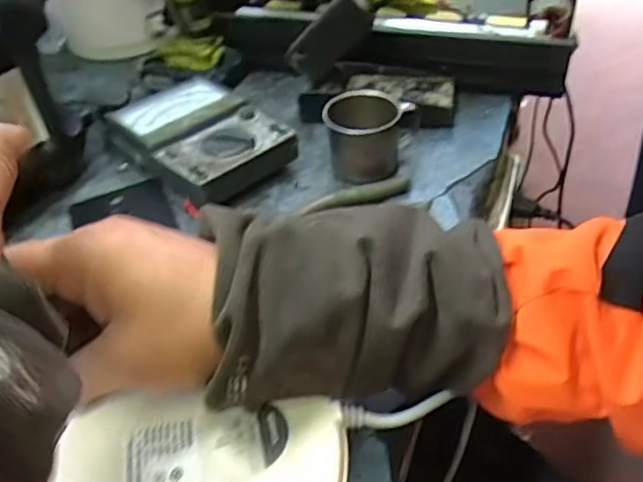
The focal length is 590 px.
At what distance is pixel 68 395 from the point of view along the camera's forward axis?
0.134m

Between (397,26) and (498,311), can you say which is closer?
(498,311)

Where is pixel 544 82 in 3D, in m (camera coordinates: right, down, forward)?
(0.238, -0.169, 0.616)

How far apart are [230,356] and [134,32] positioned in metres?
0.640

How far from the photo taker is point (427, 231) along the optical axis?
1.012ft

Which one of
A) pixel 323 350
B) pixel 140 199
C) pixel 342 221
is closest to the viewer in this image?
pixel 323 350

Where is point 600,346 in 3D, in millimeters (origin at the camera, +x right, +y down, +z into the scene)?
(143, 55, 296)

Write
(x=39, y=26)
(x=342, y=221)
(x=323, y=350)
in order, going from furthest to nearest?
1. (x=39, y=26)
2. (x=342, y=221)
3. (x=323, y=350)

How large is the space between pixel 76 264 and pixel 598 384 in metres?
0.265

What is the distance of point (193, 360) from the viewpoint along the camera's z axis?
26.9 cm

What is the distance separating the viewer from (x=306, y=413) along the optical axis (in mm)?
296

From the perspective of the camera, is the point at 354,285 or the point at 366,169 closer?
the point at 354,285

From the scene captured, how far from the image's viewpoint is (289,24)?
28.11 inches

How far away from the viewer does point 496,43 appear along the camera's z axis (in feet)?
2.019

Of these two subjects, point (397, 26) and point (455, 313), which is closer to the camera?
point (455, 313)

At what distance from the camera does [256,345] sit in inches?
10.22

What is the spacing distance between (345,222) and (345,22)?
0.372 m

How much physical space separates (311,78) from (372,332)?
1.365ft

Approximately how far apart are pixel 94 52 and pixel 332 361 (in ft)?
2.252

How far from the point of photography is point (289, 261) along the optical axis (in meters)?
0.274

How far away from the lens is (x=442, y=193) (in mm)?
530

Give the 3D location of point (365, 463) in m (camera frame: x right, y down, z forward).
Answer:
(0.027, 0.134, 0.354)

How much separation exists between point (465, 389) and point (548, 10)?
584 mm
